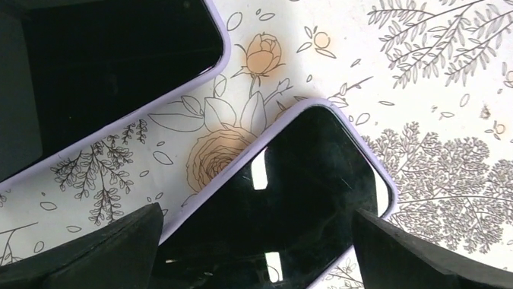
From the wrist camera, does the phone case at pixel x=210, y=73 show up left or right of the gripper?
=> left
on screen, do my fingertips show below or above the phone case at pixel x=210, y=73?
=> below
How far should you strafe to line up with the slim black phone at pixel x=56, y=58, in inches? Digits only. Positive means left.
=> +3.1
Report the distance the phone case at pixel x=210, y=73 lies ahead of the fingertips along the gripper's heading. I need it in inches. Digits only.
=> 1.6
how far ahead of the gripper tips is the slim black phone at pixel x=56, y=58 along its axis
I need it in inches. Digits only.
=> 1.5
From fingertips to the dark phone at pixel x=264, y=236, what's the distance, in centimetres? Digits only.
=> 1.7
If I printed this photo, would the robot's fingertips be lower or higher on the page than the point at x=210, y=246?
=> higher
